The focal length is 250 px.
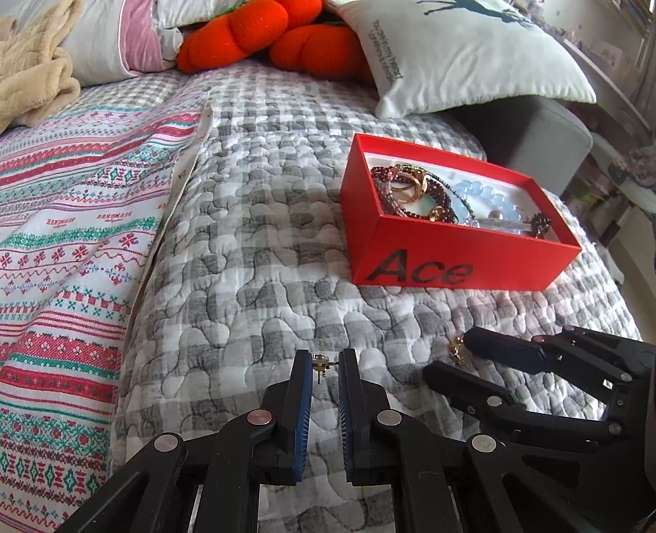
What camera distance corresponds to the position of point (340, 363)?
11.0 centimetres

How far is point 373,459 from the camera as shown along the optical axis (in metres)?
0.07

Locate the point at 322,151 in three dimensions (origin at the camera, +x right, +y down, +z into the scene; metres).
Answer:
(-0.007, -0.123, 0.284)

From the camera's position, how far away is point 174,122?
315 millimetres

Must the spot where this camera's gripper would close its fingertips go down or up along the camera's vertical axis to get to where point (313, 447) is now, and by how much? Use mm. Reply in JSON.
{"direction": "down", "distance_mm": 42}

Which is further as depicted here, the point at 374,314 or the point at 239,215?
the point at 239,215

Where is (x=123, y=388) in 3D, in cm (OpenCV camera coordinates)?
(-13.0, 7.1, 14.9)

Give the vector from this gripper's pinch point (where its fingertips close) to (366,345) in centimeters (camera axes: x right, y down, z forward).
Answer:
(2.1, 0.3, 3.2)

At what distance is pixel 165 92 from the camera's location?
0.49 m

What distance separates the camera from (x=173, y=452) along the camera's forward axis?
0.196 ft

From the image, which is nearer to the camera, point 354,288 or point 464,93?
point 354,288

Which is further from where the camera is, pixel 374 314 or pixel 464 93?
pixel 464 93

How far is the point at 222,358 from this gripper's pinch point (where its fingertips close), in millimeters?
56

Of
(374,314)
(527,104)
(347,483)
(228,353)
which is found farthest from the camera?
(527,104)

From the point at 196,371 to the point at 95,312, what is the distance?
123 millimetres

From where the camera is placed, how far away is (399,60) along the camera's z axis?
1.176ft

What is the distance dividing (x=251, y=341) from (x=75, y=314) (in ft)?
0.50

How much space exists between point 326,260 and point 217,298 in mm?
73

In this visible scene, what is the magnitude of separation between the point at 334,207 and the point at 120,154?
0.29m

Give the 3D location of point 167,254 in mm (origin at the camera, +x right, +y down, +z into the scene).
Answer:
(-113, -15, 191)

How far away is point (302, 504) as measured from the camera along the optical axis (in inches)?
4.02

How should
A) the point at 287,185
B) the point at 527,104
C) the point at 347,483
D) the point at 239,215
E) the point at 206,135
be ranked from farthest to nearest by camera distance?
the point at 527,104
the point at 206,135
the point at 287,185
the point at 239,215
the point at 347,483

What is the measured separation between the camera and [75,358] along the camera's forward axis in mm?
157

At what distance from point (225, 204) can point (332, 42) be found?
1.523 ft

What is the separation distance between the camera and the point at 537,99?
12.73 inches

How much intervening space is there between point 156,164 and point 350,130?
24.8 centimetres

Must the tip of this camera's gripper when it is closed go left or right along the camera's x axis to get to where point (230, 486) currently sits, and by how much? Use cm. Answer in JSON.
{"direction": "left", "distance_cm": 2.1}
